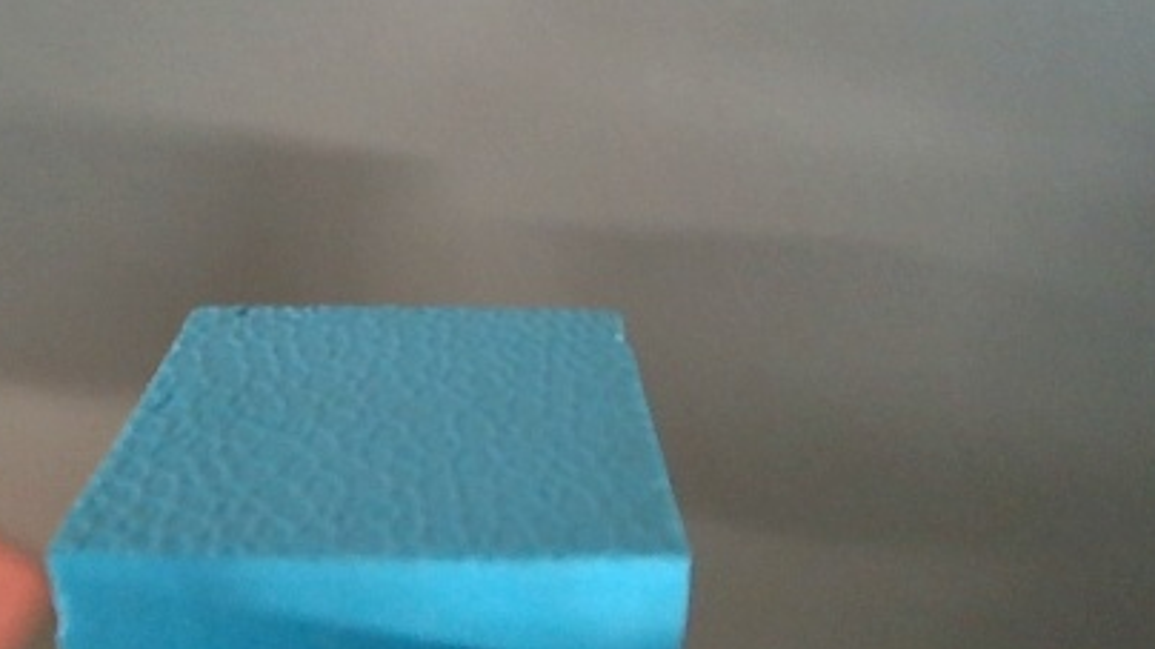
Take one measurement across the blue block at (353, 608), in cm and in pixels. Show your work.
Actual size: about 5.9 cm
Endpoints: (58, 608), (684, 608)
Size in the image = 684 - 58 = 626 px
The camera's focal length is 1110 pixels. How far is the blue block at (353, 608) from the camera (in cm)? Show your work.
Depth = focal length * actual size / size in the image = 1110 * 5.9 / 626 = 10.5 cm
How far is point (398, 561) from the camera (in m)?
0.10
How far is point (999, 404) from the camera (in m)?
0.25
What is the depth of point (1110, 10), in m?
0.21
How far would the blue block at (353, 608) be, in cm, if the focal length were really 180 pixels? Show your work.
Depth = focal length * actual size / size in the image = 180 * 5.9 / 626 = 1.7 cm
